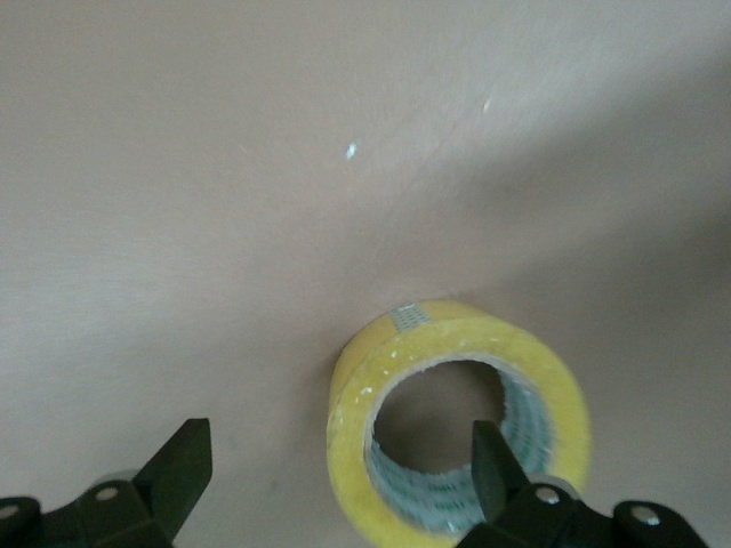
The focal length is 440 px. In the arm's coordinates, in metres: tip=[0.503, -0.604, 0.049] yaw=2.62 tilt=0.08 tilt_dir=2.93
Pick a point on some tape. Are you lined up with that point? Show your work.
Tape: pixel (396, 505)
Going straight down, the gripper lands at: (341, 439)
Gap right in the image: about 0.023 m
Gap up in the image: about -0.034 m
Image right, in the arm's axes = (cos(yaw), sin(yaw)) = (cos(2.62), sin(2.62)) = (-0.867, 0.498)
Image up, in the arm's axes = (-sin(yaw), cos(yaw)) = (-0.498, -0.867)
Move = gap right * image right + gap up * image up = 0.023 * (-0.867, 0.498) + (-0.034) * (-0.498, -0.867) = (-0.003, 0.041) m
New position = tip + move = (0.503, -0.604) + (-0.003, 0.041) = (0.500, -0.563) m
Length of the move = sqrt((-0.003)^2 + 0.041^2) = 0.041 m
Lined up (within 0.02 m)? 0.041 >= 0.02, so no
